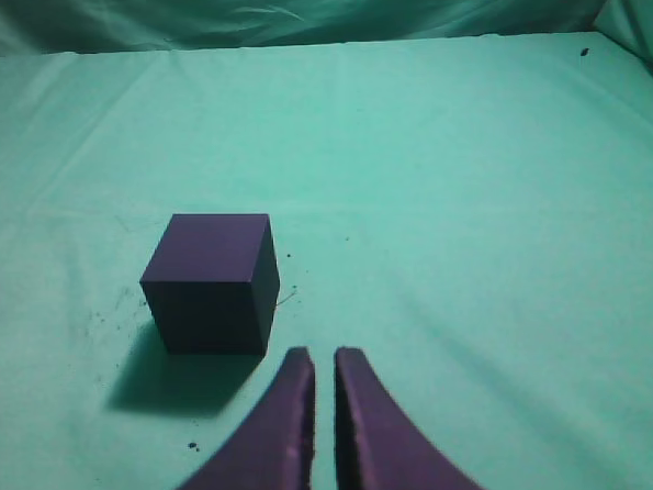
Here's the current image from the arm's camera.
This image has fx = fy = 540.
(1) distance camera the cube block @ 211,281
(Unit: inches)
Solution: Somewhere near 10.2 inches.
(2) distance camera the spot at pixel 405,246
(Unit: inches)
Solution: Somewhere near 13.9 inches.
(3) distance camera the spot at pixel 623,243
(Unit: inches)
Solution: Somewhere near 13.4 inches.
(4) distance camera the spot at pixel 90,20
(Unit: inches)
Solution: Somewhere near 28.5 inches.
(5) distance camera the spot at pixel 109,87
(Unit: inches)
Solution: Somewhere near 24.2 inches.
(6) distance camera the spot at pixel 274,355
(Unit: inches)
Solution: Somewhere near 11.4 inches.
